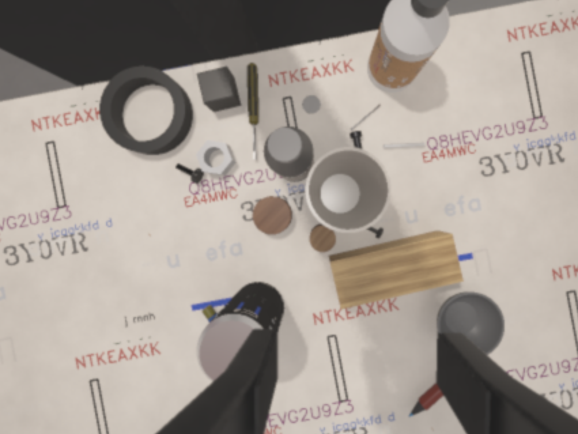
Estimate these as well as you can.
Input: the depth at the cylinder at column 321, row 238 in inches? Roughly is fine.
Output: It's 14 in away.
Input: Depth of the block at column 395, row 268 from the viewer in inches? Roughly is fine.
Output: It's 13 in away.
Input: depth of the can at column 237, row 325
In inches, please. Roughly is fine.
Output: About 11 in.
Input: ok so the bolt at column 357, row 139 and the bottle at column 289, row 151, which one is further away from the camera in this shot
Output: The more distant is the bolt.
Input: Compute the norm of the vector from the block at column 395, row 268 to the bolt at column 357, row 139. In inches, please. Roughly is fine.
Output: Just about 6 in.
